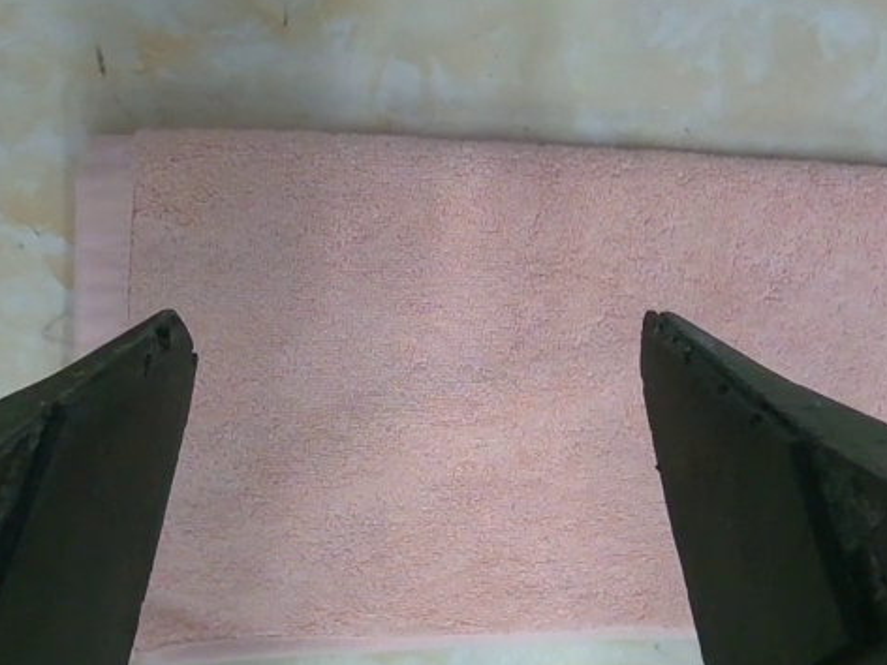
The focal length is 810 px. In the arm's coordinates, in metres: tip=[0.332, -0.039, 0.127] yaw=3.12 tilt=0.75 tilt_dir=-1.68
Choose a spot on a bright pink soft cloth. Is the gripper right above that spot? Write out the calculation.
Bright pink soft cloth: pixel (410, 280)
Going straight down, the gripper lands at: (388, 247)
Offset right in the image ≈ 0.007 m
Offset up in the image ≈ -0.012 m
Image right, in the arm's axes = (cos(yaw), sin(yaw)) = (cos(3.12), sin(3.12)) = (-1.000, 0.022)
Image up, in the arm's axes = (-sin(yaw), cos(yaw)) = (-0.022, -1.000)
Move = offset right × image right + offset up × image up = 0.007 × (-1.000, 0.022) + (-0.012) × (-0.022, -1.000) = (-0.007, 0.012) m
Goal = tip + move = (0.332, -0.039) + (-0.007, 0.012) = (0.325, -0.027) m
Distance to move = √((-0.007)² + 0.012²) = 0.014 m
Lined up (within 0.02 m)? 0.014 < 0.02, so yes
